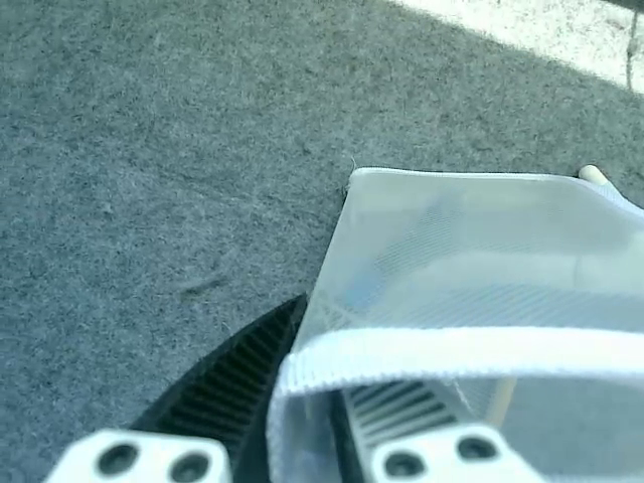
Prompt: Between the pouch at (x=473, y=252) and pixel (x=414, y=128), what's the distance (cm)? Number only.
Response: 8.7

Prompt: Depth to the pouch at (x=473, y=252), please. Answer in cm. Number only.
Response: 25.3

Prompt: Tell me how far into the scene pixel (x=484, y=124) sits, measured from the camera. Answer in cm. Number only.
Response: 28.6

